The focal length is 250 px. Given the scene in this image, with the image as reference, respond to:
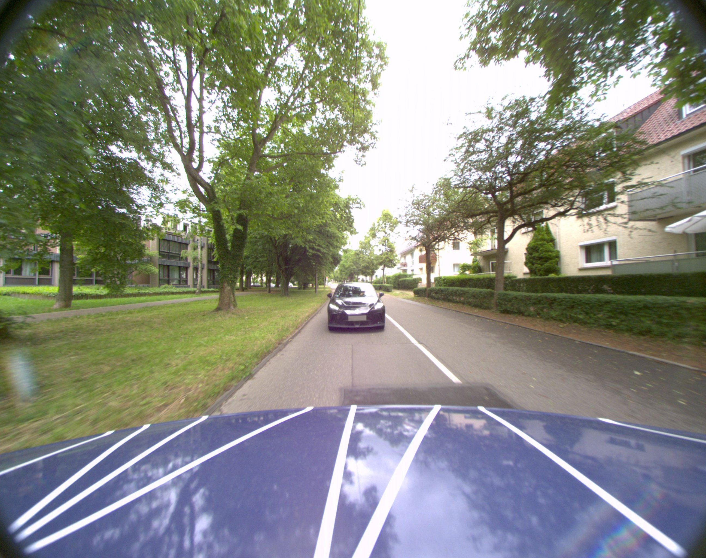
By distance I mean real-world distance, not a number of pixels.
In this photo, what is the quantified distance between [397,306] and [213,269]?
1316 inches

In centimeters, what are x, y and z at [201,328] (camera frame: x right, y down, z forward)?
(-528, 162, 857)

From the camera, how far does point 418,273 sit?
1547 inches

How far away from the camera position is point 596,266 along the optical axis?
43.2 ft

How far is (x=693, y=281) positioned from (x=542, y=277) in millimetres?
7856

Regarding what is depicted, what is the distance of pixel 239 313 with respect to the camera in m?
11.9

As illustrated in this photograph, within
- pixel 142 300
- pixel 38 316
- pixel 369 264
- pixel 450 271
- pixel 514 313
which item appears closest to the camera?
pixel 514 313

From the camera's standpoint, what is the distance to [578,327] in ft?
23.7

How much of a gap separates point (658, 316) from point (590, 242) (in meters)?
10.0

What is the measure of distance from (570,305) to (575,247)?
9.60m

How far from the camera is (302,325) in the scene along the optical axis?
9201mm

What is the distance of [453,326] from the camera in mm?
8892

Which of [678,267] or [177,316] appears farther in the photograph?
[177,316]

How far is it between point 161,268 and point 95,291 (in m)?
9.54

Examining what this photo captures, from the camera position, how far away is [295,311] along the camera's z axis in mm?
12840

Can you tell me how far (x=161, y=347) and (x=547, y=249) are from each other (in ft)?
61.8

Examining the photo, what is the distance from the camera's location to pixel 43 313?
1242 cm

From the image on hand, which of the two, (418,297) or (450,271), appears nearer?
(418,297)

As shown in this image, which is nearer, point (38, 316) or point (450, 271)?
point (38, 316)

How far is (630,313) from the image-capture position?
581 cm

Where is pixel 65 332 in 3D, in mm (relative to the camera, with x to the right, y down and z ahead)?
(-9311, 1631, 7997)

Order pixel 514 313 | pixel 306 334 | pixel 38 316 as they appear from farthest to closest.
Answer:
pixel 38 316 > pixel 514 313 > pixel 306 334

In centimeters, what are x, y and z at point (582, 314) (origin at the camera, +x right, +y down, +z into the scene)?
(642, 93, 698)
